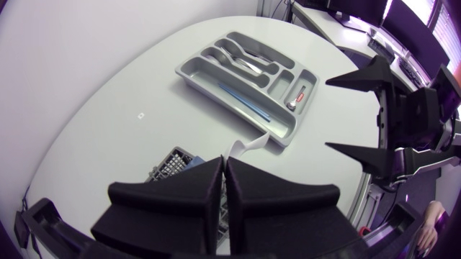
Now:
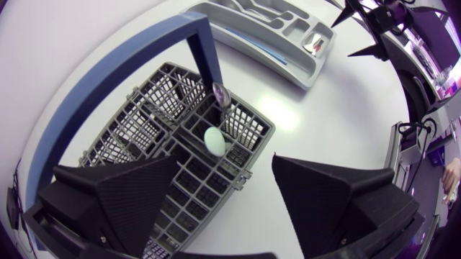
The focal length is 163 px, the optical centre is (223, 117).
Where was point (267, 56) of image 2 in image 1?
[251, 120]
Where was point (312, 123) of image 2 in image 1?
[287, 173]
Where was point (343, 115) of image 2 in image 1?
[317, 163]
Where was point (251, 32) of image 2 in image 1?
[239, 89]
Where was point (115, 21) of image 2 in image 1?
[114, 64]
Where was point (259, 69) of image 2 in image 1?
[245, 127]
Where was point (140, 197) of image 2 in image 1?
on the gripper
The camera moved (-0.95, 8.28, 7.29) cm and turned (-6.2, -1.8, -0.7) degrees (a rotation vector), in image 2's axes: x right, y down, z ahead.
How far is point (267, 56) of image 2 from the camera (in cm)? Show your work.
Match in image 1: (251, 120)
Lens distortion: too large to triangulate
Estimated depth ≈ 28.2 cm
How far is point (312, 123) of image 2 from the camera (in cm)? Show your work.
Match in image 1: (287, 173)
Lens distortion: too large to triangulate
Estimated depth ≈ 27.1 cm
